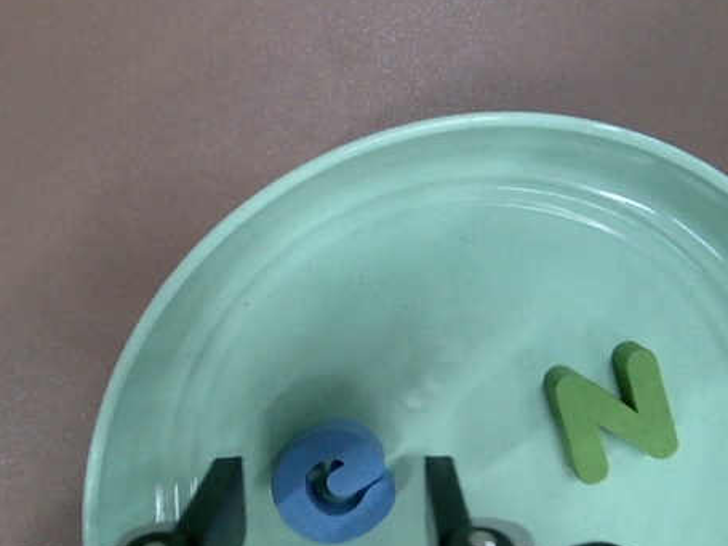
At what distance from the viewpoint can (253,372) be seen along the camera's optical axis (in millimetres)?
165

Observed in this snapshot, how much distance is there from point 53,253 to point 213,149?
0.165 feet

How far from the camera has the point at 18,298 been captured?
164 millimetres

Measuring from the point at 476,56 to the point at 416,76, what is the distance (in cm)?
1.7

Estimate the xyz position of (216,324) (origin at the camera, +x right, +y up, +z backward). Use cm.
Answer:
(-3.7, -1.3, -15.6)

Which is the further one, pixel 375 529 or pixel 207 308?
pixel 375 529

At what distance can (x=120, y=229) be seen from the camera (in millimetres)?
163

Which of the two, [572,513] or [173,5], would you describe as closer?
[173,5]

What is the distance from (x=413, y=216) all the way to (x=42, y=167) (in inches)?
3.82

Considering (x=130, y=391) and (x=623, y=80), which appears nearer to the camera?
(x=130, y=391)

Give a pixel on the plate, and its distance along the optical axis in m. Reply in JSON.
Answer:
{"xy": [498, 244], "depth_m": 0.164}

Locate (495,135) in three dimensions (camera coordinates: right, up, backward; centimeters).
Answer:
(3.0, 3.1, -14.0)

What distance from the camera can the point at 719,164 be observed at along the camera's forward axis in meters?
0.17

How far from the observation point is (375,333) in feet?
0.55

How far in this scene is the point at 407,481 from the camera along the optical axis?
173 millimetres

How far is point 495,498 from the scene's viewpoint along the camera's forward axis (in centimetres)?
17.5

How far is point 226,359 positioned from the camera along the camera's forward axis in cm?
16.2

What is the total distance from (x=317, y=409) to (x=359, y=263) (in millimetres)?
42
